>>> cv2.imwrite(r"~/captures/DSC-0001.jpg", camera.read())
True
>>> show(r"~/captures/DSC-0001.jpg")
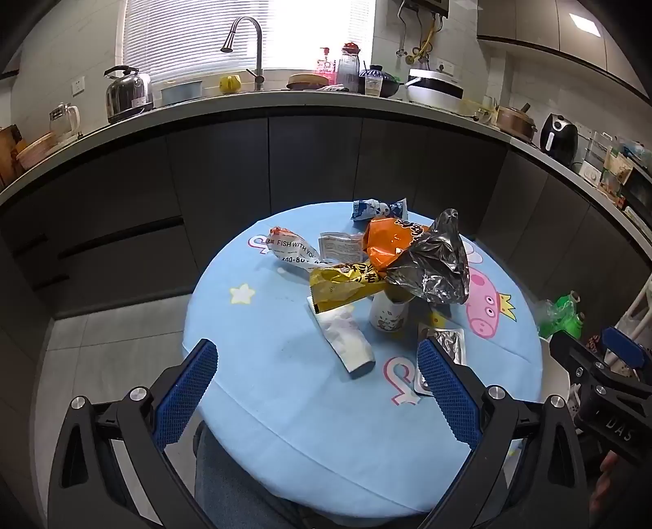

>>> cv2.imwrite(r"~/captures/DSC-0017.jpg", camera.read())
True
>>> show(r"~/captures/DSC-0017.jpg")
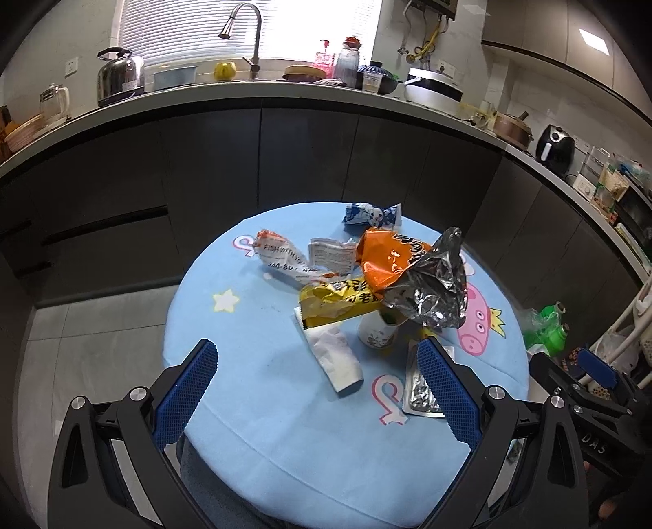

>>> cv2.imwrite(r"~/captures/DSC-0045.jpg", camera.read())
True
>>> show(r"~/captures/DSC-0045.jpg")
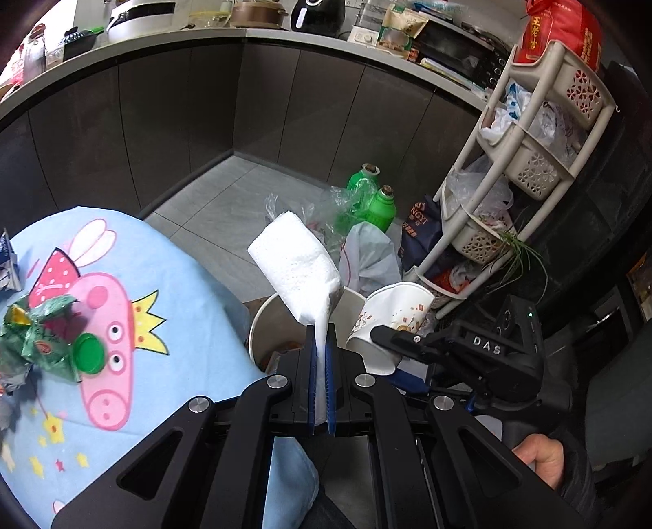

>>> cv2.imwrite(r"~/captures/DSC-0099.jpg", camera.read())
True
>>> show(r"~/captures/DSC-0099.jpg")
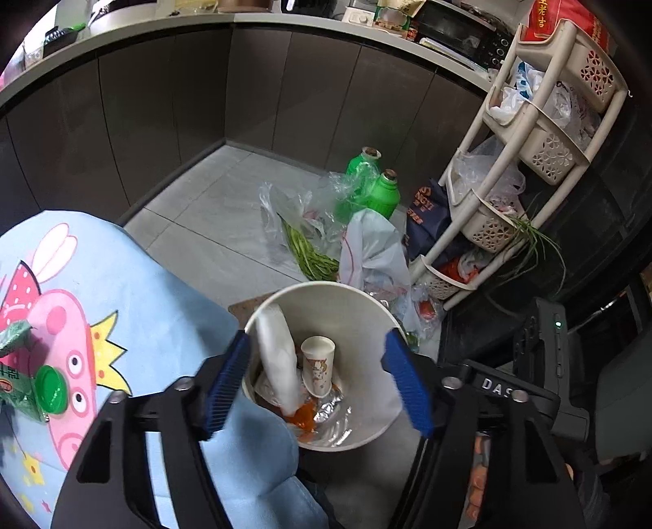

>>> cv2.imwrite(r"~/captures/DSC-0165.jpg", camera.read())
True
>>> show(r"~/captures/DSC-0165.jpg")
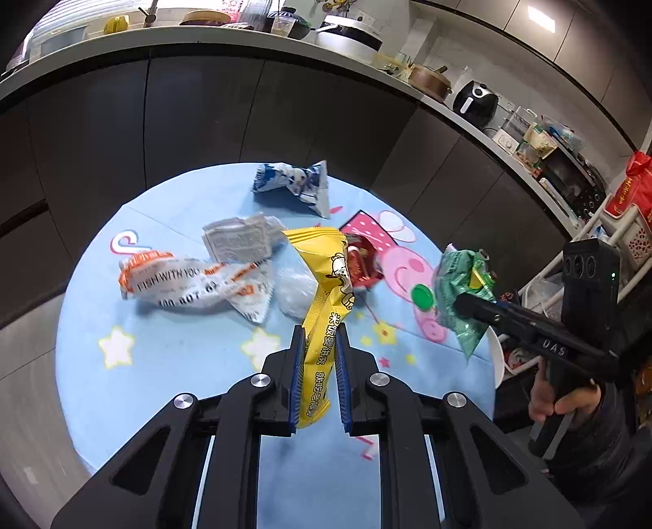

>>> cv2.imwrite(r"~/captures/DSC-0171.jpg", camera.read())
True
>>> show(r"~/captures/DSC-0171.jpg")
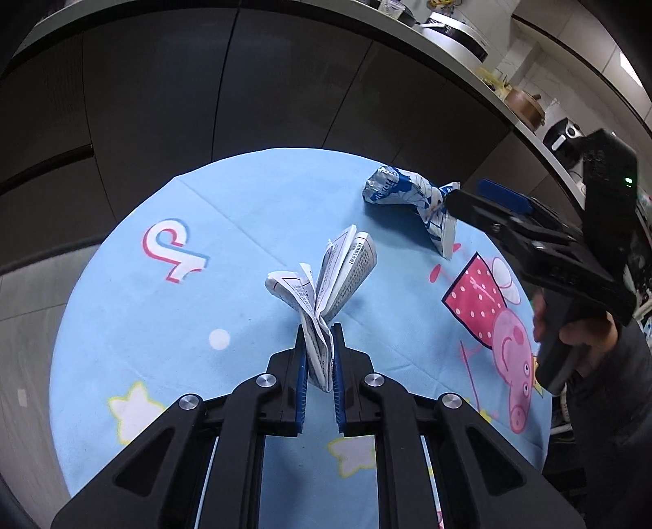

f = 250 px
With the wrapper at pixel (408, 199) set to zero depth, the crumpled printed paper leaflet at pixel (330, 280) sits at -0.10 m.
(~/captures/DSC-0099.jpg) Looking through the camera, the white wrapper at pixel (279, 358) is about 0.26 m away.
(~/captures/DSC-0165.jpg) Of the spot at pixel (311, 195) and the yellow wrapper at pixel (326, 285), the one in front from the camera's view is the yellow wrapper at pixel (326, 285).
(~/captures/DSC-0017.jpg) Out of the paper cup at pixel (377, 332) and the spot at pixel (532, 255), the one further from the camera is the spot at pixel (532, 255).
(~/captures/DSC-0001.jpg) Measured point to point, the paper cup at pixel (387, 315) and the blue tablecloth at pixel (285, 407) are 0.15 m apart.
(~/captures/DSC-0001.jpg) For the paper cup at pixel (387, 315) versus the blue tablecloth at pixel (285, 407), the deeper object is the paper cup.
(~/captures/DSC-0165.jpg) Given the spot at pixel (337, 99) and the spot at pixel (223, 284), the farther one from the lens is the spot at pixel (337, 99).
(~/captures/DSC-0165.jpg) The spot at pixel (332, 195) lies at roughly 0.40 m from the camera.
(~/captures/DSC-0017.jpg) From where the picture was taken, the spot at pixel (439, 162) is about 0.99 m away.
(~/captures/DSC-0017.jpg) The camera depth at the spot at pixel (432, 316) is 0.20 m.
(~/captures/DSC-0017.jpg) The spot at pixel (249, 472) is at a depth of 0.17 m.
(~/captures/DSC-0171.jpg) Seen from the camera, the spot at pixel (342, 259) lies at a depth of 0.12 m.
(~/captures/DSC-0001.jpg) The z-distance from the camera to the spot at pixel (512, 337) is 0.29 m.
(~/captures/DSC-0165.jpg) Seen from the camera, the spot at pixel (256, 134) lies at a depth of 0.74 m.
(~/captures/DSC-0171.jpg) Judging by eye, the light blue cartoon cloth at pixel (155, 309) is 0.13 m from the camera.
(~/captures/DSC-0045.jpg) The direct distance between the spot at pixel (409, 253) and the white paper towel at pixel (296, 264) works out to 0.79 m.
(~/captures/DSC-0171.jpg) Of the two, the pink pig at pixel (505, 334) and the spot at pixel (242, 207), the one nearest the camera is the spot at pixel (242, 207).
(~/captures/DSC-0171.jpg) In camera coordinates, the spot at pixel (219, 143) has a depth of 0.56 m.
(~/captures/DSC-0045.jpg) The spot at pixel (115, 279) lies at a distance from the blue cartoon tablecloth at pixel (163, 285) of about 0.06 m.
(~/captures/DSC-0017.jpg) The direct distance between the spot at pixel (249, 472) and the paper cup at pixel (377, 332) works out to 0.20 m.
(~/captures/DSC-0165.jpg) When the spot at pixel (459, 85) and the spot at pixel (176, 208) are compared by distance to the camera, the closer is the spot at pixel (176, 208).
